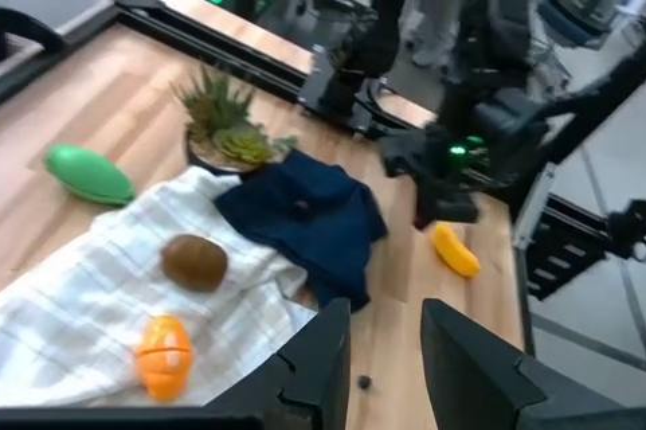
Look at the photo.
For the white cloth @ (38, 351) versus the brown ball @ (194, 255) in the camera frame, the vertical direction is down.
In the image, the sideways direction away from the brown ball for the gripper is right.
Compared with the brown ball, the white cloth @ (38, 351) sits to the left in the photo.
